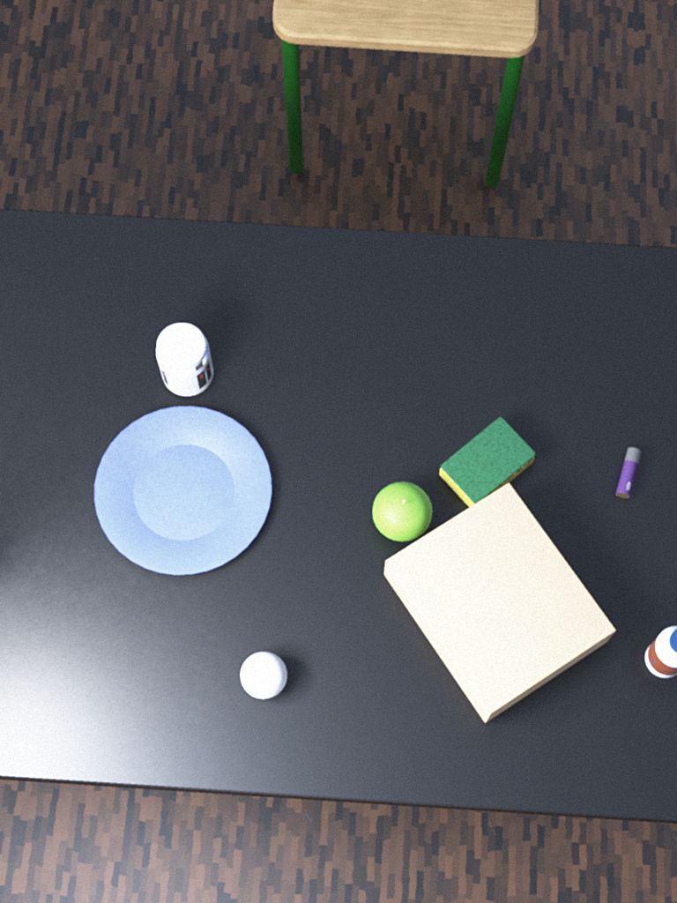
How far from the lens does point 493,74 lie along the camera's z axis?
2984 millimetres

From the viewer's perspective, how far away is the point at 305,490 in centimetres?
195.0

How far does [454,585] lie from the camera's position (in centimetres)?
183.9

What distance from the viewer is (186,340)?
1.915 metres

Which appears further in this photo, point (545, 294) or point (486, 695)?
point (545, 294)

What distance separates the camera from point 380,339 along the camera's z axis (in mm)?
2022

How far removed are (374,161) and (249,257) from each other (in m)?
0.924

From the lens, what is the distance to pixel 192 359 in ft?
6.253

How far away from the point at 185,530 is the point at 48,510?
0.180 m

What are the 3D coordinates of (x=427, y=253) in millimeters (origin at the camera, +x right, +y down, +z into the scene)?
(122, -272, 2066)

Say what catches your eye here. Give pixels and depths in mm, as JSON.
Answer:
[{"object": "jar", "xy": [184, 359], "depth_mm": 1906}, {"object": "plate", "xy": [182, 490], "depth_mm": 1946}]

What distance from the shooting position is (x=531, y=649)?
181.2cm

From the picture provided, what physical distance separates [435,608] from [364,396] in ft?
1.061

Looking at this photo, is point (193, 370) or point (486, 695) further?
point (193, 370)

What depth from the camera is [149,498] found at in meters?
1.942

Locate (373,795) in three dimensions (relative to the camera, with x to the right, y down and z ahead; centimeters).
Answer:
(4.2, 41.7, 182.0)

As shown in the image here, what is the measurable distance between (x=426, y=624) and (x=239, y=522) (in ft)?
0.908
